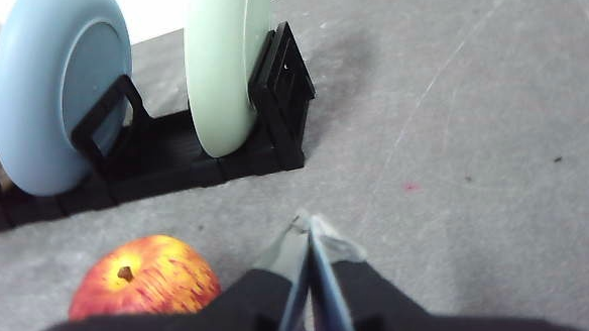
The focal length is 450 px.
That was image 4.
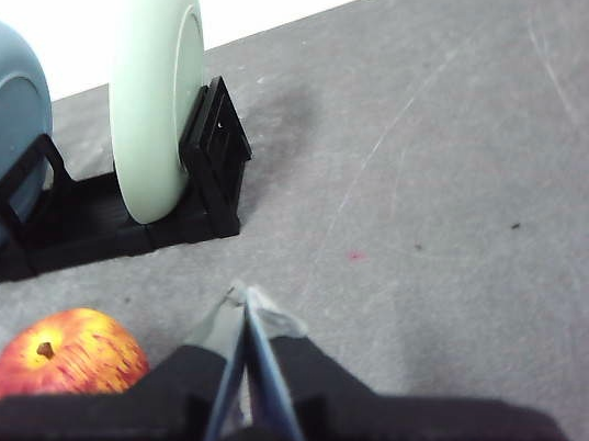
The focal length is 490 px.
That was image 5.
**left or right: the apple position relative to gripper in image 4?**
left

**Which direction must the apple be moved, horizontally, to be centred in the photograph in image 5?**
right

